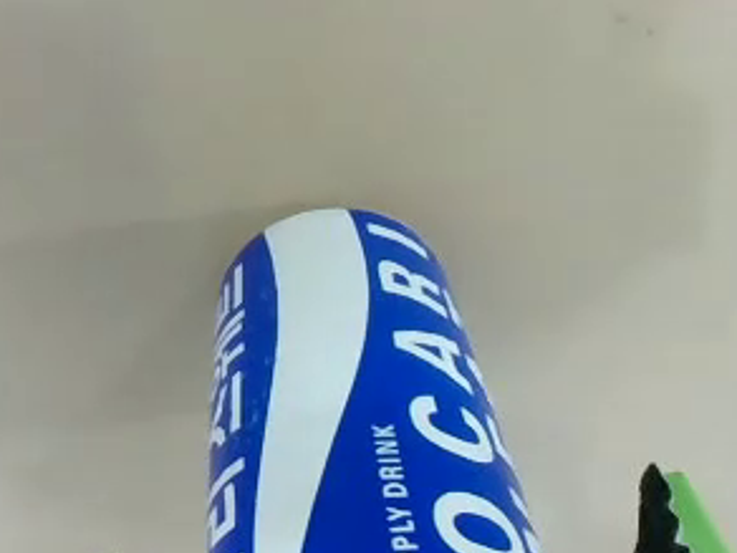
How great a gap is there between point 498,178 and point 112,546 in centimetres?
14.5

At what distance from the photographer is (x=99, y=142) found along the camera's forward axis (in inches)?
7.05

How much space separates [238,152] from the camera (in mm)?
184

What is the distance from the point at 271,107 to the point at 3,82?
55 mm

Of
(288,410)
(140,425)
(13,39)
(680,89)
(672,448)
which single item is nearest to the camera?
(288,410)

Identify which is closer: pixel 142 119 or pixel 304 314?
pixel 304 314

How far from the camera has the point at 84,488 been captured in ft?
0.744

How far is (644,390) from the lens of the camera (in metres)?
0.230

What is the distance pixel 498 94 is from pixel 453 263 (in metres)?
0.040

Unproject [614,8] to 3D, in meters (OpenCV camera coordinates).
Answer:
(0.050, -0.054, 0.176)

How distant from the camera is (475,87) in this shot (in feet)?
0.599

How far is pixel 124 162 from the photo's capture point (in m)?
0.182

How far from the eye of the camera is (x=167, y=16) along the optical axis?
6.60 inches

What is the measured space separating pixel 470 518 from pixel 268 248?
0.082m

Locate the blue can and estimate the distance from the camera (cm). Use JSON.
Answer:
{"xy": [377, 516], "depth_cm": 10.8}

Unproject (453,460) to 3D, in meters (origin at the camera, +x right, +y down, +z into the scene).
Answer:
(0.011, 0.024, 0.118)

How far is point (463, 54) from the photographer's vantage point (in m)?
0.179

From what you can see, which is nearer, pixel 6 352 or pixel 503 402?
pixel 6 352
